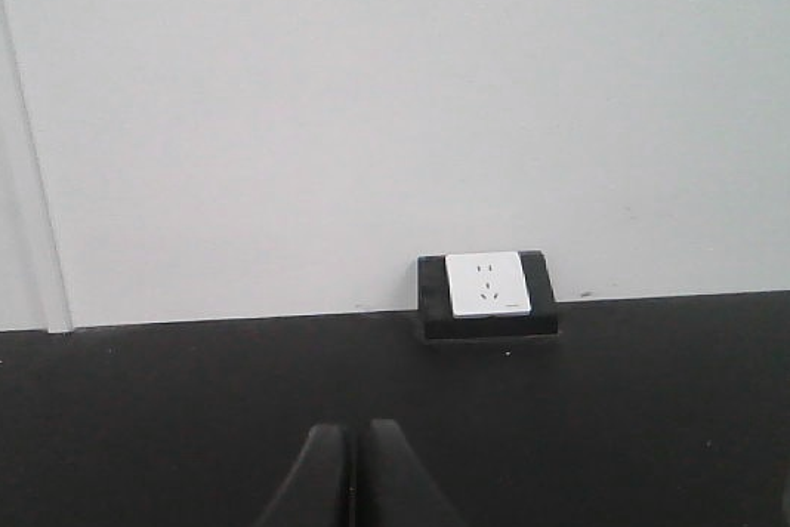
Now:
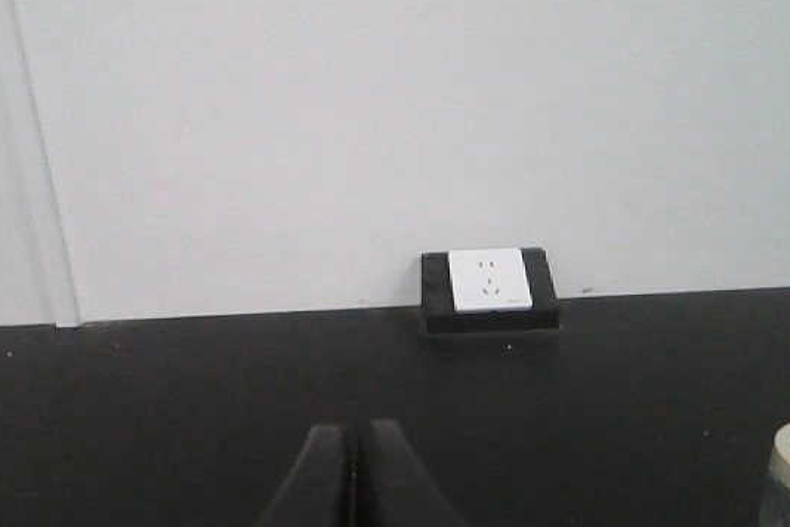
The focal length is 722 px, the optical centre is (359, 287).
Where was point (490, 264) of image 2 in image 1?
[488, 267]
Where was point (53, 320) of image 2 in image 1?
[45, 326]
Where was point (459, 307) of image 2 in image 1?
[457, 311]
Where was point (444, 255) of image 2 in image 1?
[441, 259]
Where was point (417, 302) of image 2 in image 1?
[415, 307]
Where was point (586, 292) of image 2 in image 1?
[585, 296]
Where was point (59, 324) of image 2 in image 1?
[51, 330]
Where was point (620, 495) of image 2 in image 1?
[624, 504]
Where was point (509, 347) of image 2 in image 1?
[508, 353]
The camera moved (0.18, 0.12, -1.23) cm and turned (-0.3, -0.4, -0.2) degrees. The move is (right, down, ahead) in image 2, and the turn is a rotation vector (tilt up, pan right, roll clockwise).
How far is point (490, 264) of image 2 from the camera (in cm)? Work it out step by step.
Match in image 1: (488, 267)
Lens distortion: small
Corrected for the turn = (488, 267) rotated by (0.3, 0.4, 0.2) degrees = (493, 264)
Disparity in x = 493 - 490 = 3 px, too small to triangulate
Depth ≈ 84.3 cm
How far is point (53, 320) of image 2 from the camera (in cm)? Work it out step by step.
Match in image 1: (45, 326)
Lens distortion: small
Corrected for the turn = (45, 326) rotated by (0.3, 0.4, 0.2) degrees = (51, 321)
Disparity in x = 51 - 53 = -2 px, too small to triangulate
Depth ≈ 88.5 cm
